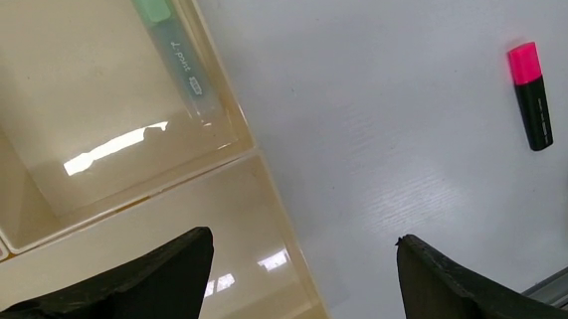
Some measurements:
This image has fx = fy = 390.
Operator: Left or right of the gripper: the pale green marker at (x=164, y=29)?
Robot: left
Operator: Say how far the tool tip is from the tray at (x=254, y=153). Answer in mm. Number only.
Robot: 112
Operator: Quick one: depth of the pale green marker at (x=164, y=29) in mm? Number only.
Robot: 264
